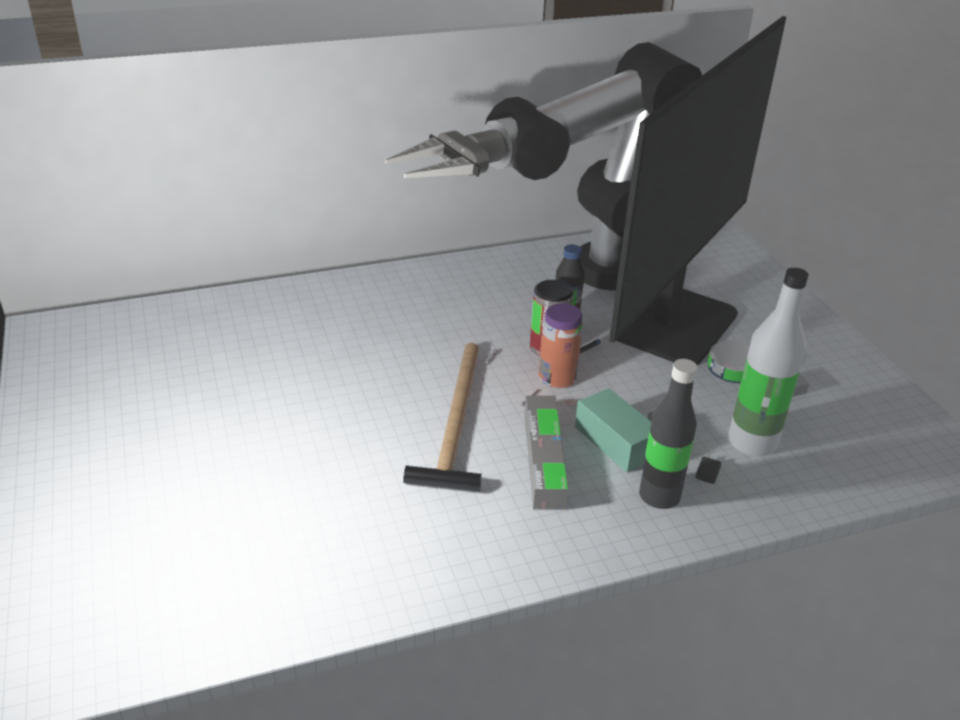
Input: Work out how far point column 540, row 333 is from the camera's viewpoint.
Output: 5.3 feet.
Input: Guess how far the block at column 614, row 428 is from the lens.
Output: 4.7 feet.
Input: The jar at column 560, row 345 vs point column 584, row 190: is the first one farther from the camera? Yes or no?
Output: No.
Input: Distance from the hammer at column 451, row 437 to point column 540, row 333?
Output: 0.9 feet.
